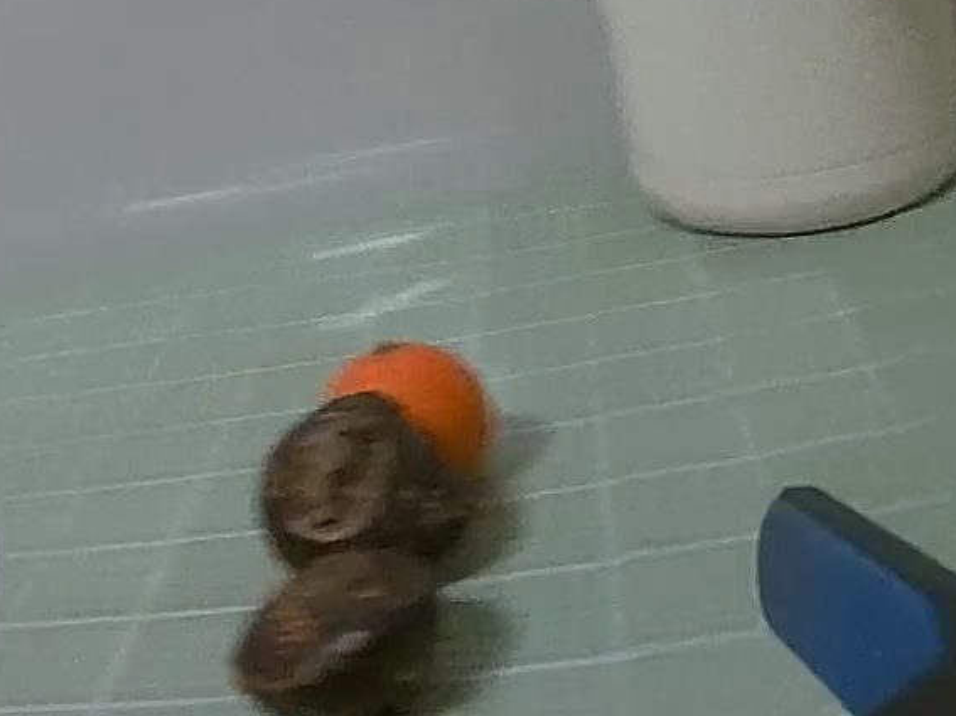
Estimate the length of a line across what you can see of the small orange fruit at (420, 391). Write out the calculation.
Physical size ≈ 3.6 cm
Endpoints: (357, 357), (491, 431)
Size in pixels = sqrt((491 - 357)^2 + (431 - 357)^2) = 153 px
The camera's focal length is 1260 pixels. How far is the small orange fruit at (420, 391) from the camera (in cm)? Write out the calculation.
Distance from the camera = focal length * physical size / size in pixels = 1260 * 3.6 / 153 = 29.6 cm
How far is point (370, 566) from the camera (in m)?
0.230
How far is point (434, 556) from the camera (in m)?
0.259
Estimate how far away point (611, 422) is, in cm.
31.7
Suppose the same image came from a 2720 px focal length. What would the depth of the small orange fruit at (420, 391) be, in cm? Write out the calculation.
Distance from the camera = focal length * physical size / size in pixels = 2720 * 3.6 / 153 = 64.0 cm
